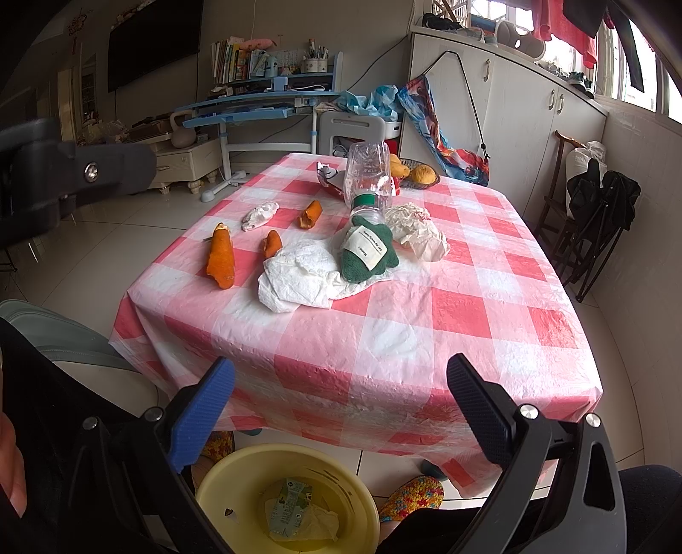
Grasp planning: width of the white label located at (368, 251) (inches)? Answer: I'd say 1.5in.
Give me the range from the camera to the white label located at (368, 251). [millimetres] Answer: Around 236mm.
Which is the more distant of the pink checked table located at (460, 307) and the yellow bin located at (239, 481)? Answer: The yellow bin.
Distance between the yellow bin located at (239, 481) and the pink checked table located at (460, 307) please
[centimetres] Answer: Straight line: 38.6cm.
